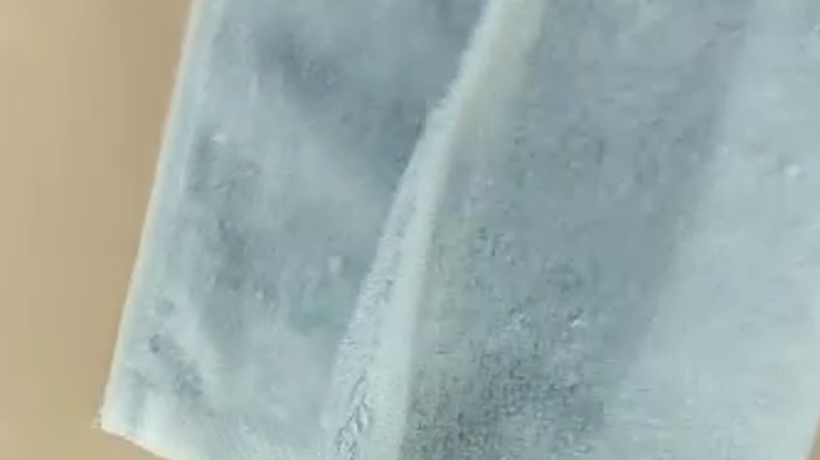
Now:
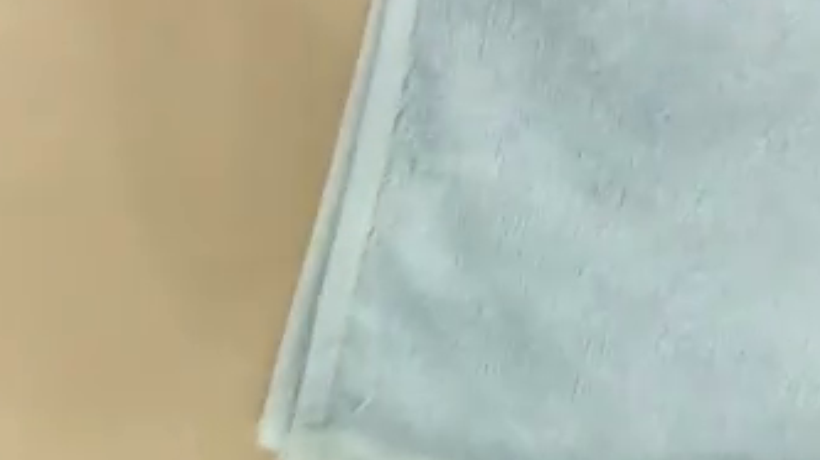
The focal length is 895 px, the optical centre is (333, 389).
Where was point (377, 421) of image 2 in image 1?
[207, 408]
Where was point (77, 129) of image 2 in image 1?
out of view
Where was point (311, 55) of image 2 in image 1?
[143, 74]
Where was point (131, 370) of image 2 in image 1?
out of view
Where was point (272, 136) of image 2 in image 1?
[110, 148]
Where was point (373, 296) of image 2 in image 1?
[198, 292]
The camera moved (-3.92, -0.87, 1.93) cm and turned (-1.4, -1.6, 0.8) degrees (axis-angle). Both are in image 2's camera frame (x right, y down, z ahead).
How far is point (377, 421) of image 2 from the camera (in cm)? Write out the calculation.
Same point in image 1: (207, 408)
Lens distortion: small
Without the rotation = (207, 408) rotated by (1.4, 1.6, -0.8) degrees = (233, 388)
Parallax in x = 233 - 377 = -144 px
Pixels from centre = 233 - 333 = -100 px
Depth = (focal length · move right - pixels from centre · move ahead) / parallax = (895 · (-3.92) - (-100) · 1.93) / (-144) = (-3508.4 - (-193)) / (-144) = -3315.4 / (-144) = 23.0 cm
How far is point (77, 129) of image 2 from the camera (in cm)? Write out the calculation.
Same point in image 1: out of view, so can't triangulate
Depth ≈ 21.8 cm
